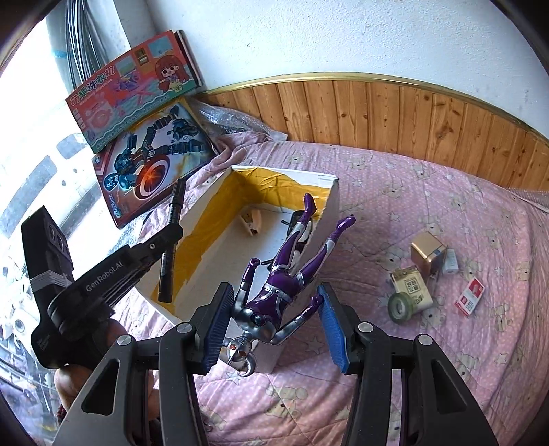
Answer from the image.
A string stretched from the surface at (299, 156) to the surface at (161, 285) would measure 53.3 cm.
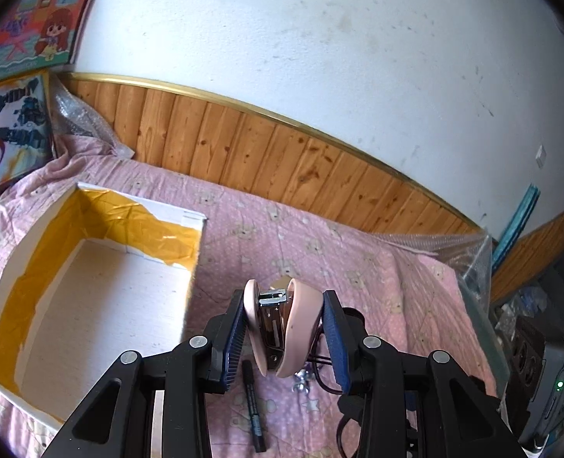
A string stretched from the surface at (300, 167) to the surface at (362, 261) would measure 30.0 cm.
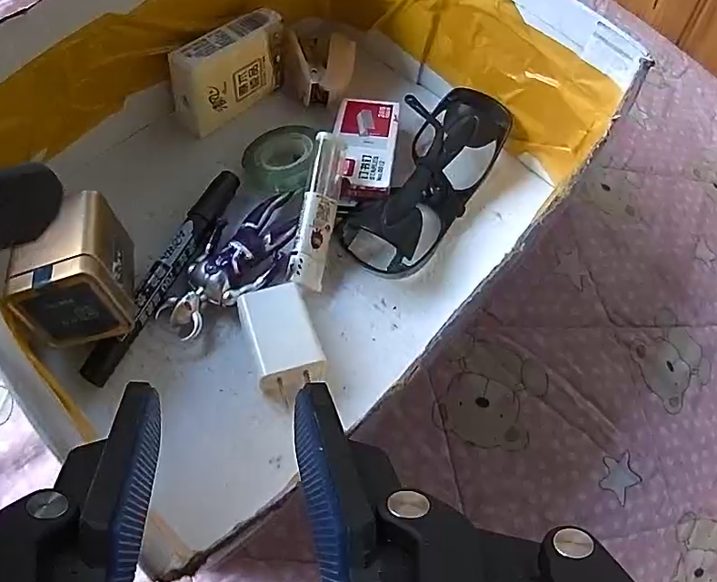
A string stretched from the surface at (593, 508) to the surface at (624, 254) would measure 15.8 cm.
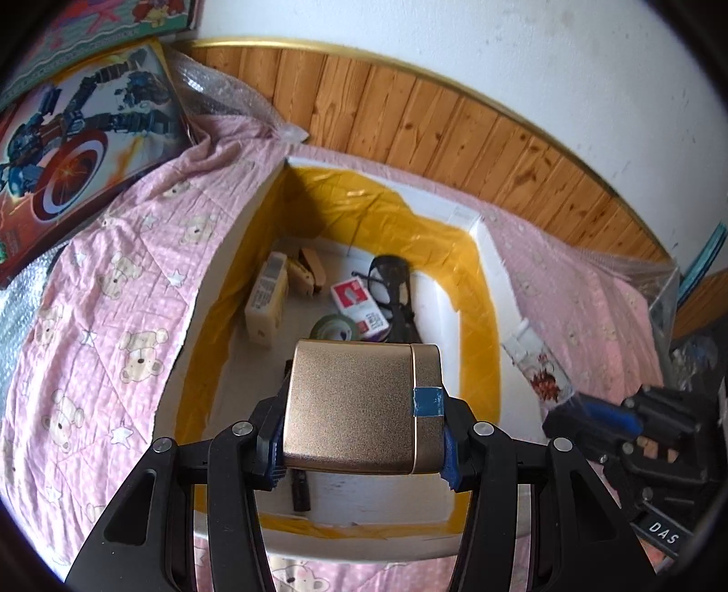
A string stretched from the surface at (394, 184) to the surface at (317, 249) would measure 12.5 cm.
